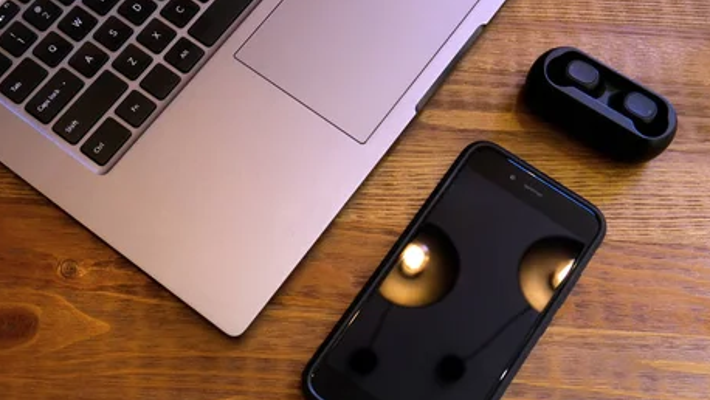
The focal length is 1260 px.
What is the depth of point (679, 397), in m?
0.606
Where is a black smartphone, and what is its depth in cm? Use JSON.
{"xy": [454, 310], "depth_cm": 60.5}
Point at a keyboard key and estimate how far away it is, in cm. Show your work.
Pixel: (90, 107)
Endpoints: (62, 137), (118, 78)
Size in pixels = sqrt((118 - 62)^2 + (137 - 78)^2) = 81 px
Physical size: about 4.0 cm
Distance from the camera = focal length * physical size / size in pixels = 1260 * 4.0 / 81 = 62.2 cm
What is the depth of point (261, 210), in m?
0.611
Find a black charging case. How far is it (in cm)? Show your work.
Pixel: (599, 104)
Endpoints: (530, 70), (672, 141)
Size in pixels = sqrt((672 - 530)^2 + (141 - 70)^2) = 159 px
Physical size: about 7.8 cm
Distance from the camera = focal length * physical size / size in pixels = 1260 * 7.8 / 159 = 61.8 cm
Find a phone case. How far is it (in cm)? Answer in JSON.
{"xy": [383, 272], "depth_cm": 60.7}
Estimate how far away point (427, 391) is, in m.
0.591
